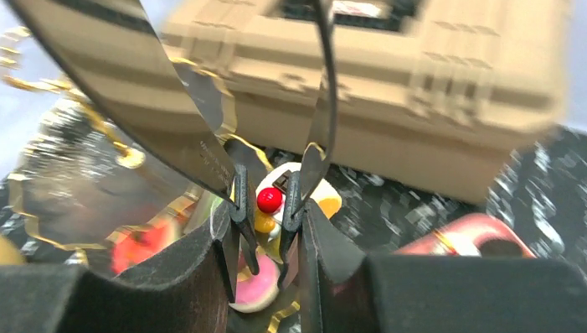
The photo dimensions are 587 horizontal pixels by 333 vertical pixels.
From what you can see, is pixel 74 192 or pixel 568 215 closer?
pixel 74 192

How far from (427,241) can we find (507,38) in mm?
239

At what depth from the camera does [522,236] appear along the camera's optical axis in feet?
1.436

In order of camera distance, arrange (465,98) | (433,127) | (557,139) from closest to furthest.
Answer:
(465,98) < (433,127) < (557,139)

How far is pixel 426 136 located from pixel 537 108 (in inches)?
4.14

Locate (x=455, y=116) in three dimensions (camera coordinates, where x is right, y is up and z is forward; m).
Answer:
(0.146, 0.046, 0.328)

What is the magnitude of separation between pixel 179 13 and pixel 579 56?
1.665 feet

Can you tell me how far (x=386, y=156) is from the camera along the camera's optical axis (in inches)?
17.98

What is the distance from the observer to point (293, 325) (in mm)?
418

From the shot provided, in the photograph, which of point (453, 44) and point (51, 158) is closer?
point (51, 158)

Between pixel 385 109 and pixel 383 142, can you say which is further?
pixel 383 142

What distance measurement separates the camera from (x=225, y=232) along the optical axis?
103mm

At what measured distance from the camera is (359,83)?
1.186 ft

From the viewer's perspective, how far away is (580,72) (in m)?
0.473

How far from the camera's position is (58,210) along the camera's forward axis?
24.3 centimetres

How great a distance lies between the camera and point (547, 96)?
0.301 metres

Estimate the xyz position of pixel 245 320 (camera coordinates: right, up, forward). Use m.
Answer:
(-0.055, -0.176, 0.416)

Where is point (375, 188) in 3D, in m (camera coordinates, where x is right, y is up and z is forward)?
(0.113, -0.030, 0.506)

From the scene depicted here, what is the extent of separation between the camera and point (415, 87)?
33.3 cm

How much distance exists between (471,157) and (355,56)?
0.544 feet

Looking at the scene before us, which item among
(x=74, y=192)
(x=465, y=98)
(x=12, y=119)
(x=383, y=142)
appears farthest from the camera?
(x=12, y=119)

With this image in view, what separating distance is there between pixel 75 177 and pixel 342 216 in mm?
326

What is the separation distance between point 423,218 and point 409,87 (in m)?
0.200
